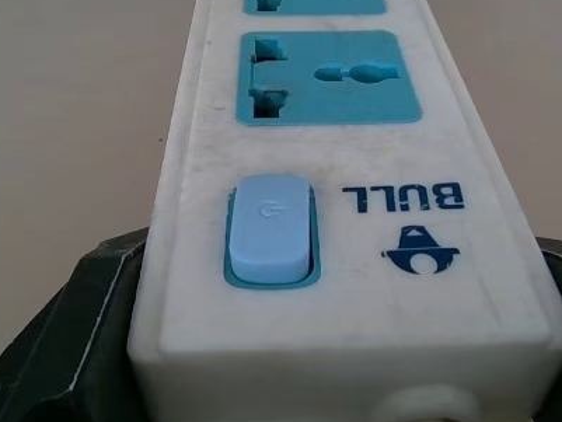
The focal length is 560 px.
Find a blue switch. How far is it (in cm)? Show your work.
Location: (269, 240)
Endpoints: (230, 229), (310, 229)
Size in the image = 310 - 230 = 80 px
Physical size ~ 1.0 cm
Distance = focal length * physical size / size in the image = 560 * 1.0 / 80 = 7.0 cm
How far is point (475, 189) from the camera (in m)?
0.082
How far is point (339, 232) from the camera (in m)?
0.077
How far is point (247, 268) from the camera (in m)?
0.069
